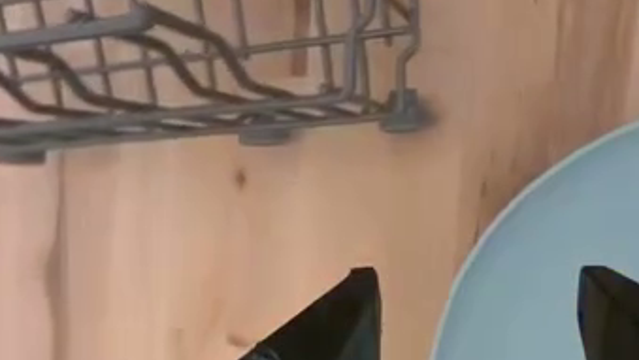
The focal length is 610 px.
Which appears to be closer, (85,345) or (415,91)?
(415,91)

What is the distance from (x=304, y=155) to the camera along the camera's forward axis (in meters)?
0.339

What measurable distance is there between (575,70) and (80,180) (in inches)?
12.11

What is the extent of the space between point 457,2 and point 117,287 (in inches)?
10.47

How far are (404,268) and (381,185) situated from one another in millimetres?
44

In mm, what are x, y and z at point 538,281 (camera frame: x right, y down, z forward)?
(105, 49, 279)

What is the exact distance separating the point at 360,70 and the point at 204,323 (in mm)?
174

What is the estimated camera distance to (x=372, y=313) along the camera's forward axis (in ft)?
0.300

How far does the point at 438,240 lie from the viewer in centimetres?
30.3

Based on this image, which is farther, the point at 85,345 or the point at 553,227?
the point at 85,345

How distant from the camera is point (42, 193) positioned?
1.410 feet

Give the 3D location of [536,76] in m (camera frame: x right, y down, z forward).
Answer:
(0.103, -0.050, 0.280)

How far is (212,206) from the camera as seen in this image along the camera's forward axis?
36.7 cm

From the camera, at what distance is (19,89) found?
0.422 meters

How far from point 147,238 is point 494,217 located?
0.697 feet

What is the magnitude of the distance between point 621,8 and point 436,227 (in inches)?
5.34

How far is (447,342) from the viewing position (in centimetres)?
30.1

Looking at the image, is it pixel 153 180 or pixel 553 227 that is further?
pixel 153 180

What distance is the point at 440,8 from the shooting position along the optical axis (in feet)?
0.991

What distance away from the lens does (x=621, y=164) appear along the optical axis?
0.261m

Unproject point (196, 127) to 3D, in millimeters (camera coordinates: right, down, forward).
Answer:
(-66, -29, 357)
